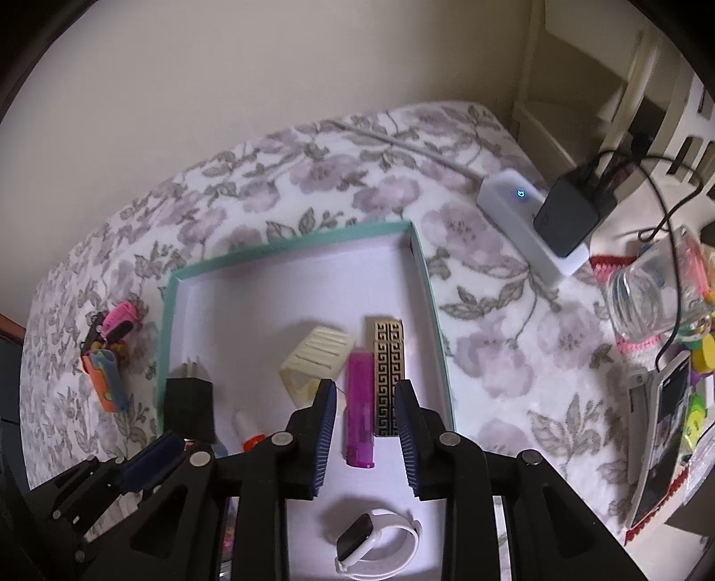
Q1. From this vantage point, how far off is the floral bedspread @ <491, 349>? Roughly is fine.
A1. 0.19 meters

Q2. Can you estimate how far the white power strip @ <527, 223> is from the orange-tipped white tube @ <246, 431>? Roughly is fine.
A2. 0.28 meters

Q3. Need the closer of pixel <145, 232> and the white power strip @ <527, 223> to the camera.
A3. the white power strip @ <527, 223>

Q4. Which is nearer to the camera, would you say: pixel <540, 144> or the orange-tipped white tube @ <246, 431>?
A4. the orange-tipped white tube @ <246, 431>

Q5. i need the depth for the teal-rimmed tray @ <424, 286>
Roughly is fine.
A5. 0.20 meters

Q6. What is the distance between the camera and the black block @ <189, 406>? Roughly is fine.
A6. 0.17 meters

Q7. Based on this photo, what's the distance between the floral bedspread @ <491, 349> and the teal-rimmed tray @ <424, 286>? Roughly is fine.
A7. 0.07 meters

